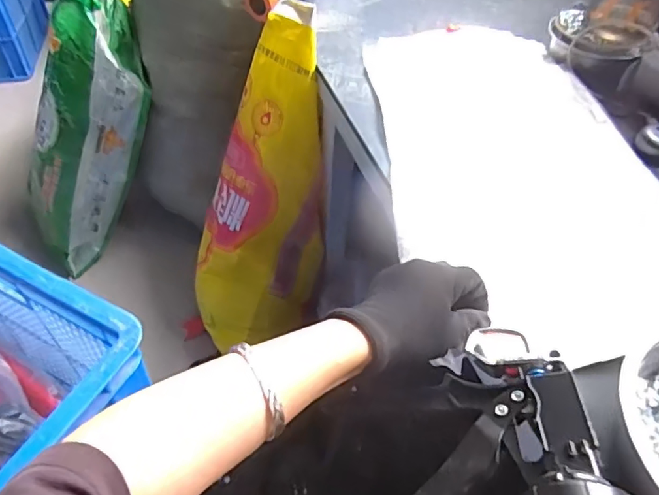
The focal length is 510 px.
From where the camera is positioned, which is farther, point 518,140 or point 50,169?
point 50,169

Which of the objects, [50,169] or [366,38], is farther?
[50,169]

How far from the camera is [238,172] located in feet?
2.897

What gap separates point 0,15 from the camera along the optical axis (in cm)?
156.5

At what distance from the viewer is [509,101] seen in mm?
711

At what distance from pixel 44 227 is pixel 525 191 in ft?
3.542

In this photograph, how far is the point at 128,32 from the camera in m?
0.970

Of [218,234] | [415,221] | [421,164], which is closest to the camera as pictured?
[415,221]

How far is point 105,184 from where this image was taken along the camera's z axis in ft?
3.601

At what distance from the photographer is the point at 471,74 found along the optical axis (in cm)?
74.1

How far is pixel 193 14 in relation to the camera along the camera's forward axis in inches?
35.70

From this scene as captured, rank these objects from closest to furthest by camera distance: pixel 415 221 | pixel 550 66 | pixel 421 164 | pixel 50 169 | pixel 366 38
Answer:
pixel 415 221
pixel 421 164
pixel 550 66
pixel 366 38
pixel 50 169

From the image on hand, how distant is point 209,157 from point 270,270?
0.963 ft

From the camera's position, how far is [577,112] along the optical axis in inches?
27.09

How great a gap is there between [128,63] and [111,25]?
0.077 meters

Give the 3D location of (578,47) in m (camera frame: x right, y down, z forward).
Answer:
(0.344, -0.278, 0.725)

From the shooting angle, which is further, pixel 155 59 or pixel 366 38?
pixel 155 59

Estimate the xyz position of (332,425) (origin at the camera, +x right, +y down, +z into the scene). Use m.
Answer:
(0.003, 0.289, 0.851)

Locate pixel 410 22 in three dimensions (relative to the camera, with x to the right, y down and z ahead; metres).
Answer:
(0.137, -0.384, 0.866)

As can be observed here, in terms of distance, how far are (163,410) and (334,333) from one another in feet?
0.412

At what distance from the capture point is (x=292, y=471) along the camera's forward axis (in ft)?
2.820

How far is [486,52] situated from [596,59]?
0.143 meters

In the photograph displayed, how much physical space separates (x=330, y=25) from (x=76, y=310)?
0.598 meters
